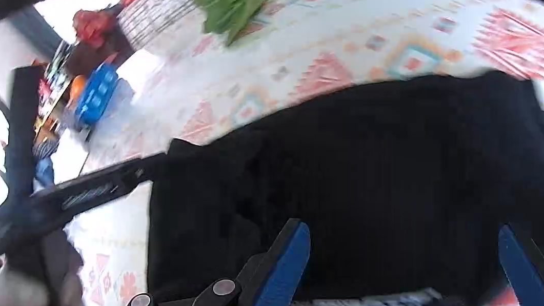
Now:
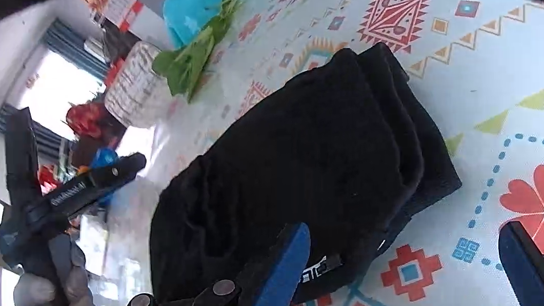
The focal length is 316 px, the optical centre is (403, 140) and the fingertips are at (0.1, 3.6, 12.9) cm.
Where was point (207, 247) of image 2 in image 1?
[260, 248]
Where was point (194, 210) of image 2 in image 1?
[246, 200]
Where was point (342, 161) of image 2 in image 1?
[470, 191]
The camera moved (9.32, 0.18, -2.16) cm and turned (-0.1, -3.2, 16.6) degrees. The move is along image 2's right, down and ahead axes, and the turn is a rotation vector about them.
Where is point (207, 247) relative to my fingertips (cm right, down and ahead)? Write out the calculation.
In image 1: (260, 248)
Lens distortion: too large to triangulate
Depth by eye ≈ 20.4 cm
Right of the camera ≈ -15.5 cm
Down from the camera ≈ 8.5 cm
Offset = (right, down, depth) − fingertips = (-15.5, 8.5, 20.4) − (0.1, 3.6, 12.9) = (-15.6, 4.9, 7.5) cm
Would closing now pinch that exact spot? no
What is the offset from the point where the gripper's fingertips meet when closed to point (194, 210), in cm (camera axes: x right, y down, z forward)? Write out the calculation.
In image 1: (246, 200)
Lens distortion: too large to triangulate
Depth by eye ≈ 22.3 cm
Right of the camera ≈ -18.0 cm
Down from the camera ≈ 6.0 cm
Offset = (right, down, depth) − fingertips = (-18.0, 6.0, 22.3) − (0.1, 3.6, 12.9) = (-18.1, 2.4, 9.4) cm
Would closing now pinch that exact spot? no
